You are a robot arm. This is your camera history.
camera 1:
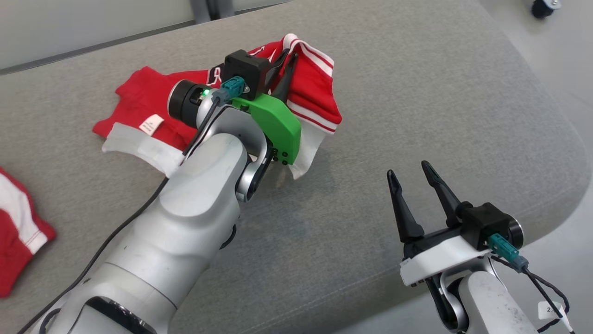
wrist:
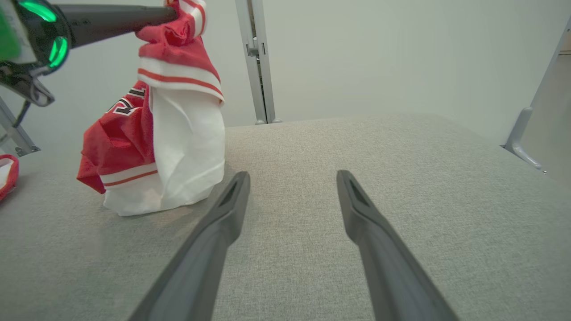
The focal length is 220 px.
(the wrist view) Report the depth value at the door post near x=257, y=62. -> Approx. 29.4 inches.
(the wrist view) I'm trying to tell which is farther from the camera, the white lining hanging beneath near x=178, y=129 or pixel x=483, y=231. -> Pixel x=483, y=231.
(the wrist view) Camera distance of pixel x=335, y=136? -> Approx. 16.0 inches.
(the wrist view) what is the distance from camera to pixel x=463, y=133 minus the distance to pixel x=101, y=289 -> Approx. 8.1 inches.
